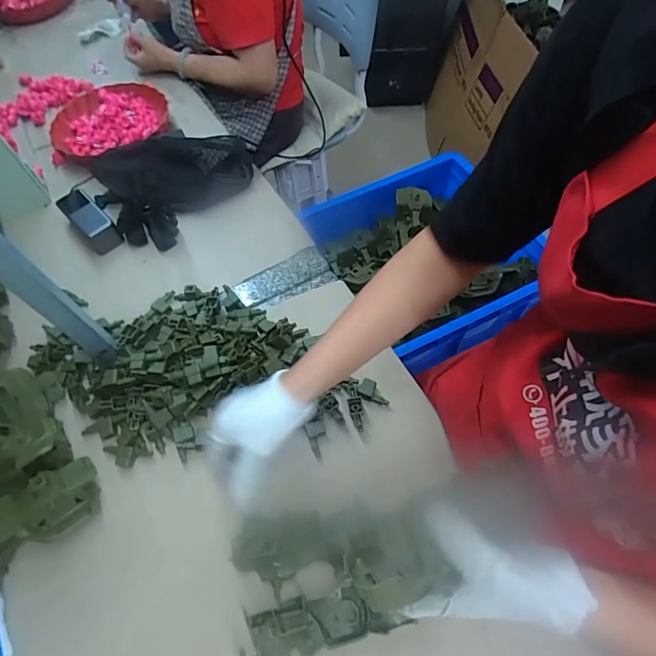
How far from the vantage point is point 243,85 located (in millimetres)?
1020

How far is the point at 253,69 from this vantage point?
982mm

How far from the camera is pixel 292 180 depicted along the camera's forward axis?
4.208 ft

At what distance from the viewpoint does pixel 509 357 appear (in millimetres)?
414

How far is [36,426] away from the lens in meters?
0.578

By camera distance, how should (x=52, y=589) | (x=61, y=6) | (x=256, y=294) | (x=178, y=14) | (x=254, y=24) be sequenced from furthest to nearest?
(x=61, y=6)
(x=178, y=14)
(x=254, y=24)
(x=256, y=294)
(x=52, y=589)

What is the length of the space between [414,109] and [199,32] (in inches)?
55.83

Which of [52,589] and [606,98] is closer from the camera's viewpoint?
[606,98]

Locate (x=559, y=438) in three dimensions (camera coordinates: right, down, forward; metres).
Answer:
(0.169, 0.081, 0.316)

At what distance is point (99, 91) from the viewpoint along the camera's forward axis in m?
0.972

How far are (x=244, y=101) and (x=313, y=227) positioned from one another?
1.299 feet

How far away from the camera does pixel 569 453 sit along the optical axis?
299 mm

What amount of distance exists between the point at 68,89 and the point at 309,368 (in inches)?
41.39

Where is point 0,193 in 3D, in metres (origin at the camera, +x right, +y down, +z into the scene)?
(-0.600, -0.246, 0.792)

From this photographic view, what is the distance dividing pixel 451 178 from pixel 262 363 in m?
0.669

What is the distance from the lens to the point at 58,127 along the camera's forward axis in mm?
919

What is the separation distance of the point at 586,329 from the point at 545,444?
0.463ft

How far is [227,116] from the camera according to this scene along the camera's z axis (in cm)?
109.8

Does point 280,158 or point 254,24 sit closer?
point 254,24

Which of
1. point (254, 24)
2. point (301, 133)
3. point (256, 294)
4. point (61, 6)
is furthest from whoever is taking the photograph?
point (61, 6)

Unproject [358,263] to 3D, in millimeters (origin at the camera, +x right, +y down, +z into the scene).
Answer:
(70, -145, 976)

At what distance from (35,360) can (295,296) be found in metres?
0.405
